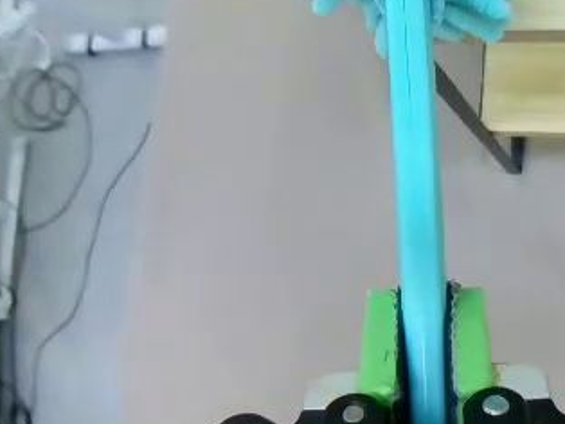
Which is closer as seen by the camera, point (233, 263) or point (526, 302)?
point (526, 302)

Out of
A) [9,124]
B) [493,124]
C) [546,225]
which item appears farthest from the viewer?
[9,124]

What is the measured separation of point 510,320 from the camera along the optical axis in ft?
1.757

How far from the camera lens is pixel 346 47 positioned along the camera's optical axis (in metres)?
0.628

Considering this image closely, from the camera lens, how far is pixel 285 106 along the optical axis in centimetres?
65.2

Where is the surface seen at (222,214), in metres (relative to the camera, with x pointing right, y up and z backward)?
(-0.063, -0.003, -0.675)

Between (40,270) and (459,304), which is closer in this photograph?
(459,304)

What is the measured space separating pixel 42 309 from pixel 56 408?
307 millimetres

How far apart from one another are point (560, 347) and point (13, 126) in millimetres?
2022

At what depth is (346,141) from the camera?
24.37 inches

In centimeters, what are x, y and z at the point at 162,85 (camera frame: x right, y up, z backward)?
(-13.8, 14.1, -72.9)

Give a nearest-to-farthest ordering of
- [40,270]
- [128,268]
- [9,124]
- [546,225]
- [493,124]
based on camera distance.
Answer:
[493,124], [546,225], [128,268], [40,270], [9,124]

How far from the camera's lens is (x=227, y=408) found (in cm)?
65.4

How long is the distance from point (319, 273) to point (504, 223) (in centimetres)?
18.1

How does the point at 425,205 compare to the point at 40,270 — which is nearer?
the point at 425,205

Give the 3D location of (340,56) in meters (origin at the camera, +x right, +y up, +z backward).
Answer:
(0.056, 0.153, -0.629)

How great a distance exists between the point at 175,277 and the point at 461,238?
30.6 centimetres

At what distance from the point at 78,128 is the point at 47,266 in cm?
43.7

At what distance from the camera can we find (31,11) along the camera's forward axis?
84.33 inches

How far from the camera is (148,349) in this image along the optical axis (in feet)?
2.311

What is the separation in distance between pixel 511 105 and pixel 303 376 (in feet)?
1.128

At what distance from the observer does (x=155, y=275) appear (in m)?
0.707

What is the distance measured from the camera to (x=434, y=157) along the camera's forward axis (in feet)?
0.437
